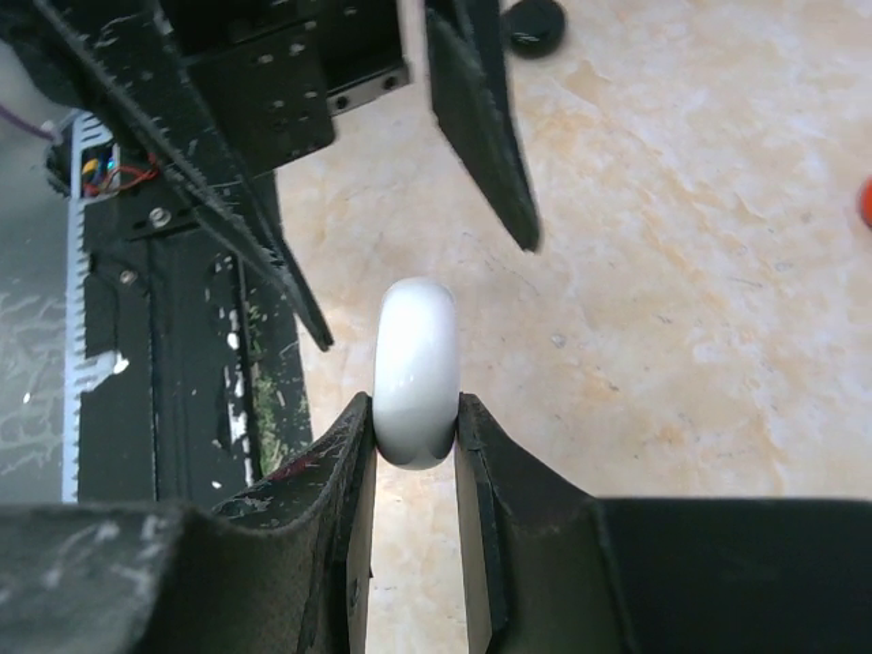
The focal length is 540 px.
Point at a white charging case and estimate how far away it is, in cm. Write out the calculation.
Position in the image: (416, 348)
Opposite edges: (414, 469), (419, 277)
Size in pixels = √((419 − 414)² + (469 − 277)²) = 192 px
True size ≈ 4.6 cm
Distance from the camera = focal length × true size ÷ size in pixels = 540 × 4.6 ÷ 192 = 12.9 cm
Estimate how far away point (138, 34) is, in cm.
12.6
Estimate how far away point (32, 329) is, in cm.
38.6
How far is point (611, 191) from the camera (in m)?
0.360
